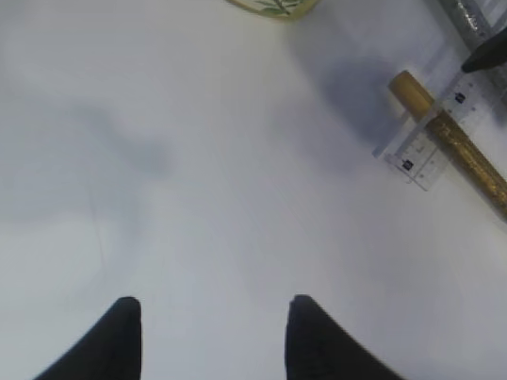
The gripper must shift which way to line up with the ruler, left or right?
Right.
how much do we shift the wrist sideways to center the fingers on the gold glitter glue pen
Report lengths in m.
From here, 0.110 m right.
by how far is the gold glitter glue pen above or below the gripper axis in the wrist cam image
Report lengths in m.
Approximately 0.039 m up.
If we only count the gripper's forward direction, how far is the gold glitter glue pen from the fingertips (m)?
0.165 m forward.
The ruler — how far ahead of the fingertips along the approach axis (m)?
0.172 m along the approach axis.
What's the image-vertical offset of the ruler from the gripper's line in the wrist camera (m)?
0.034 m up in the tool frame.
